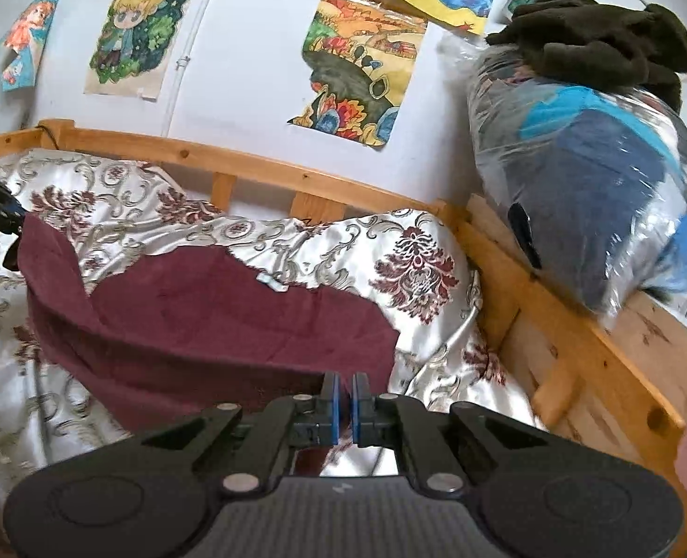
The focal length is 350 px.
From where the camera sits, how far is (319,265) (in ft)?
1.984

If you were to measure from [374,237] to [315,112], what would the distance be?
0.344 meters

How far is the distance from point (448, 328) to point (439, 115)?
0.521 m

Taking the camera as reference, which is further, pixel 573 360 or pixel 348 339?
pixel 348 339

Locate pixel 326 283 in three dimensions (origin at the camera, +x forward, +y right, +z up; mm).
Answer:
(573, -29, -8)

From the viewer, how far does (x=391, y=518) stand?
4.5 centimetres

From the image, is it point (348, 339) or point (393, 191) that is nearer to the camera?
point (348, 339)

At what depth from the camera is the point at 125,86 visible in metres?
0.656

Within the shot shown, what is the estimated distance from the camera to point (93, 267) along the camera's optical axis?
17.93 inches

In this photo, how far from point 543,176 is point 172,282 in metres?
0.546

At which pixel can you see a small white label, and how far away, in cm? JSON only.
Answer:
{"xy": [272, 282], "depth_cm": 53.6}

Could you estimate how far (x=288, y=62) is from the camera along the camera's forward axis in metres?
0.683

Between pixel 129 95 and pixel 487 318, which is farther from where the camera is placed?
pixel 129 95

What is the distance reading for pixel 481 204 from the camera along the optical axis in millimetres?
720

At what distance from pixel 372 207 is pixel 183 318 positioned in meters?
0.475

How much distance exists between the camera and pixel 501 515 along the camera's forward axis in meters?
0.042

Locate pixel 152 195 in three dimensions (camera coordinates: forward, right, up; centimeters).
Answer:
(65.6, -41.3, 18.6)

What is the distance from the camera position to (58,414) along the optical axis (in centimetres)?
24.8
